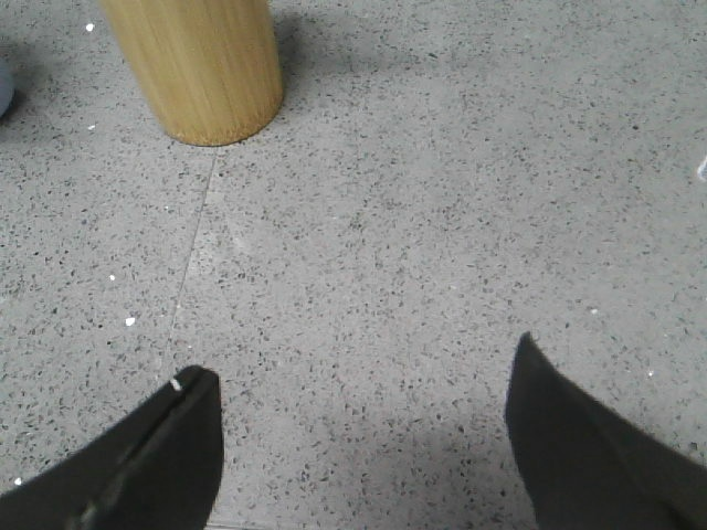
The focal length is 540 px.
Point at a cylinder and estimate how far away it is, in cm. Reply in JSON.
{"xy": [202, 57], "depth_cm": 26.3}
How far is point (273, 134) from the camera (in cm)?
32.0
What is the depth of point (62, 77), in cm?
35.2
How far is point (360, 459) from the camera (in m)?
0.229
